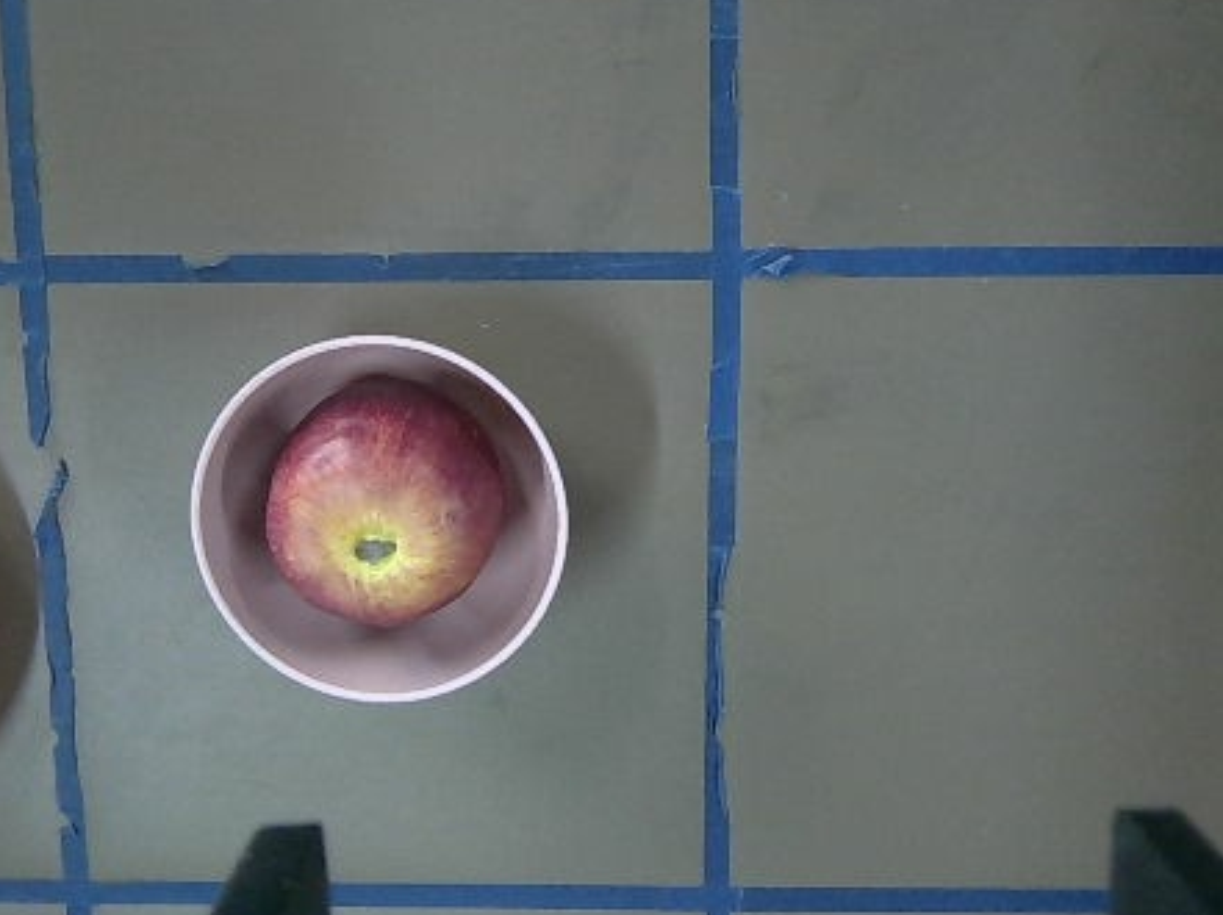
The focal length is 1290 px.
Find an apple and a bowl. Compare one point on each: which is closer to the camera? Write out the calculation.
Apple: at (384, 506), depth ≈ 38.9 cm
Bowl: at (348, 658), depth ≈ 42.8 cm
Depths: 38.9 < 42.8
Closer to the camera: apple
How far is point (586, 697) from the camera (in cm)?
46.9
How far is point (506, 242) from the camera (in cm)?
44.3
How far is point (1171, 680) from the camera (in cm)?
45.9
